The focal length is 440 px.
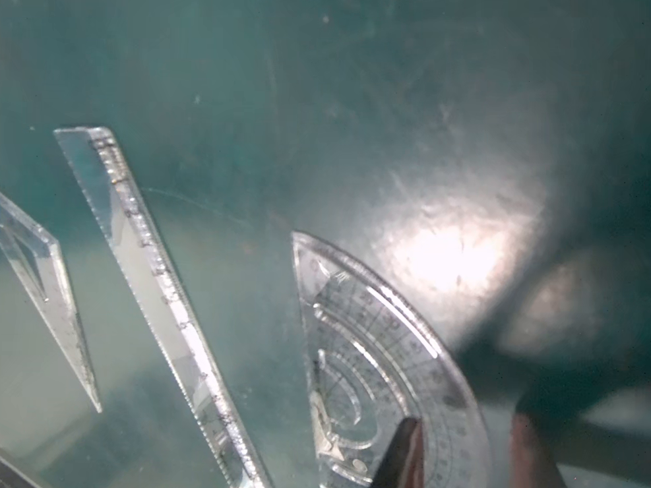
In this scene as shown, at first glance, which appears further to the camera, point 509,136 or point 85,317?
point 85,317

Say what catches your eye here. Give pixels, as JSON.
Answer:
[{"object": "clear straight ruler", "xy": [167, 313]}, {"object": "clear protractor", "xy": [380, 374]}]

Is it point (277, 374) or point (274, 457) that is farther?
point (274, 457)

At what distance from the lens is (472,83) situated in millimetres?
64

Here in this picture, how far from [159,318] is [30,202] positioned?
0.07 meters

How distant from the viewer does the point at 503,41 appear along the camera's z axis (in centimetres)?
5.8

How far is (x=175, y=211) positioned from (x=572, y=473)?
11.9 centimetres

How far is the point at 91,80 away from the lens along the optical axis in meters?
0.14

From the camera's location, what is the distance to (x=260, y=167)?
0.354 ft

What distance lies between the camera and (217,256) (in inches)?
5.44

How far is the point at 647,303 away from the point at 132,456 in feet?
0.97

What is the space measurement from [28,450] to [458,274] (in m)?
0.52

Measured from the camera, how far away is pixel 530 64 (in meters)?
0.06

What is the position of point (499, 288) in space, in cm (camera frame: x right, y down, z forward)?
(3.2, 0.8, 7.9)

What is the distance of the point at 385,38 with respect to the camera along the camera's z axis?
7.1cm

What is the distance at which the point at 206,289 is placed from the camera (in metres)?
0.15

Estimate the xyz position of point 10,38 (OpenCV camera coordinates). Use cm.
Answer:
(-8.8, -5.7, 15.5)

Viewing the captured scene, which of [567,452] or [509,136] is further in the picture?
[567,452]
